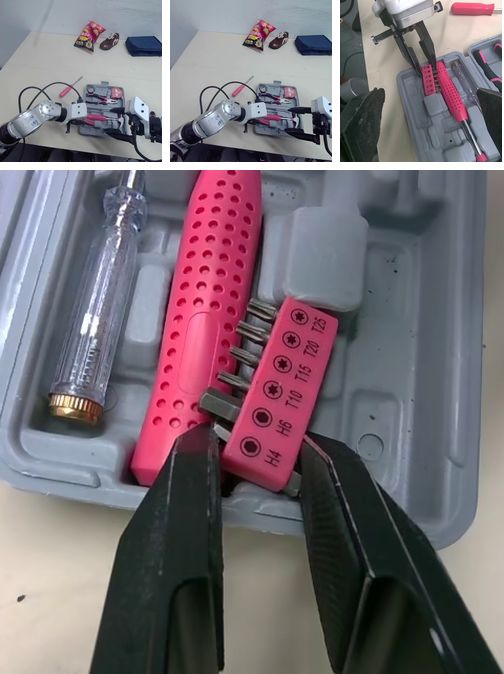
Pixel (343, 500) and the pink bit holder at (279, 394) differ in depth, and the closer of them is pixel (343, 500).
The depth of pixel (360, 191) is 0.128 m.
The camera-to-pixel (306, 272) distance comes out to 0.114 m.
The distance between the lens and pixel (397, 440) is 0.116 m.
